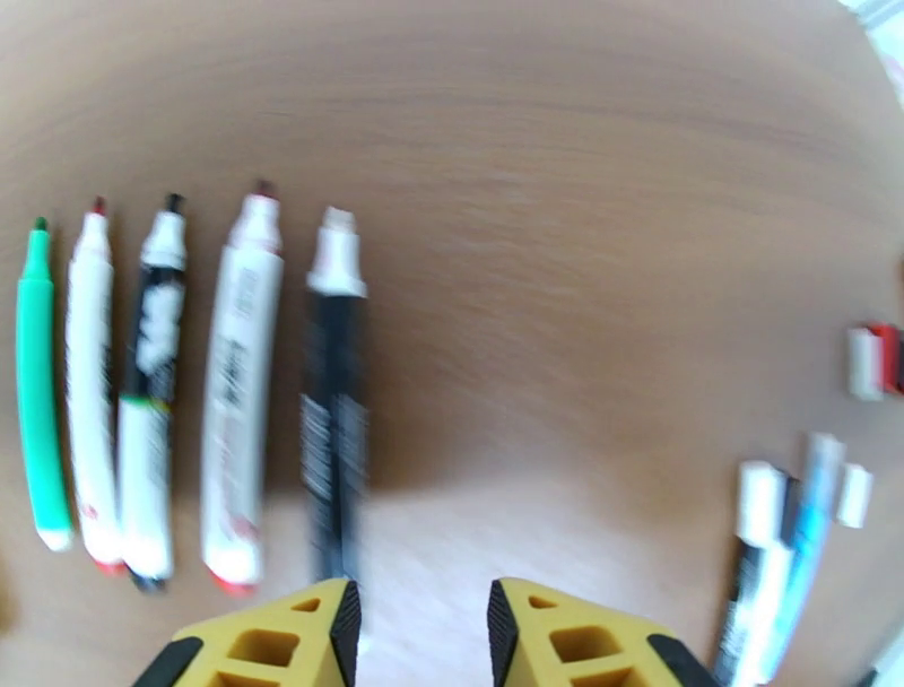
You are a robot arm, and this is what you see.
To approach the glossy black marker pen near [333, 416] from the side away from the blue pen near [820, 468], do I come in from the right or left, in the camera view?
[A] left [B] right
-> [A] left
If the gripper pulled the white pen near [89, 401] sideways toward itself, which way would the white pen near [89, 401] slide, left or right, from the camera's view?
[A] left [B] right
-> [B] right
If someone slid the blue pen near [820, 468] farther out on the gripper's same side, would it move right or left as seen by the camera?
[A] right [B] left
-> [A] right
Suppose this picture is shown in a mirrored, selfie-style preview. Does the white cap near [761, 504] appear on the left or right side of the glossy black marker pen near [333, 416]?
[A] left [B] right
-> [A] left
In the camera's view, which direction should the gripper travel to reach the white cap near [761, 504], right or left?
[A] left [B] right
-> [B] right
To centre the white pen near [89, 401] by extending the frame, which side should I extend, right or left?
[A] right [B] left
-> [B] left
